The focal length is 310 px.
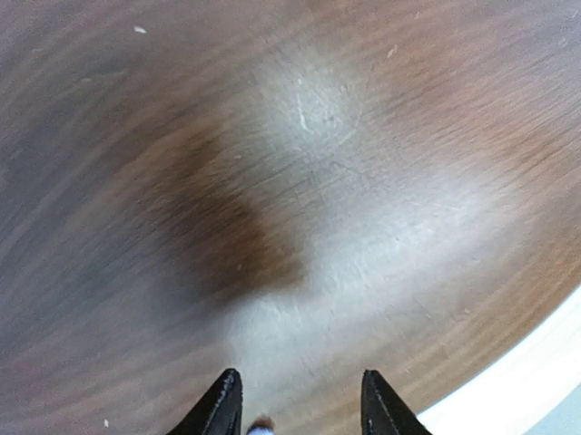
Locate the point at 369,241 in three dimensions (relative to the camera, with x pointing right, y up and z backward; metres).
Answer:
(0.037, -0.008, -0.156)

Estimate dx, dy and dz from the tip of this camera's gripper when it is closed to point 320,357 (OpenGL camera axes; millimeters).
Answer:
(11, -22, -71)

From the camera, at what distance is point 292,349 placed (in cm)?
16.1

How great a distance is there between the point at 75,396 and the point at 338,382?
7.25 inches

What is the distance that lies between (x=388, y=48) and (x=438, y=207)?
9.2 centimetres

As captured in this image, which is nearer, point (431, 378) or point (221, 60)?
point (221, 60)

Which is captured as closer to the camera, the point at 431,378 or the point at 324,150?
the point at 324,150

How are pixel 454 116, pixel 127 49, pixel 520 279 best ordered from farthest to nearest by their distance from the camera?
1. pixel 520 279
2. pixel 454 116
3. pixel 127 49

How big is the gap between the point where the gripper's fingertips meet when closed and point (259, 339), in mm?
70

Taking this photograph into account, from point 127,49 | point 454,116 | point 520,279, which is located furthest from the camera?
point 520,279

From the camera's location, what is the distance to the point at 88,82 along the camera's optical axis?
128 millimetres

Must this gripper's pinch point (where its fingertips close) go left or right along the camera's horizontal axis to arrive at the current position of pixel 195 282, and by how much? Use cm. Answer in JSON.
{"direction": "left", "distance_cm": 5.4}

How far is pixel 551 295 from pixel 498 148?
0.13 metres

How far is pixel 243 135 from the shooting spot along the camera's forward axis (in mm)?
142

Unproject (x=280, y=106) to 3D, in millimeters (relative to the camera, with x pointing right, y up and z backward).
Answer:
(-9, 59, -142)

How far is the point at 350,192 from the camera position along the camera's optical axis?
0.15 metres

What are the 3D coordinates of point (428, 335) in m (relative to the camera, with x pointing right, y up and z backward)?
(0.081, -0.067, -0.170)

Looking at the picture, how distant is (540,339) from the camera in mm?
183

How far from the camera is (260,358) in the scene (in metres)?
0.16

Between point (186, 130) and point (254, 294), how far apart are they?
0.09 meters

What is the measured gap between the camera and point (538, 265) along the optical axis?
0.17 metres

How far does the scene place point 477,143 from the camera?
0.507 ft

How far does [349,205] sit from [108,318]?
0.15 meters

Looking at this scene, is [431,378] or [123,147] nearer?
[123,147]

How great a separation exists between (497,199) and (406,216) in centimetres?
6.6

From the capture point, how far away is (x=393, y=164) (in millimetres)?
151

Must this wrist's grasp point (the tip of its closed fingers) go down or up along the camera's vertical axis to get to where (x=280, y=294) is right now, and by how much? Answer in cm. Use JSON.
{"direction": "up", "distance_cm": 1.8}
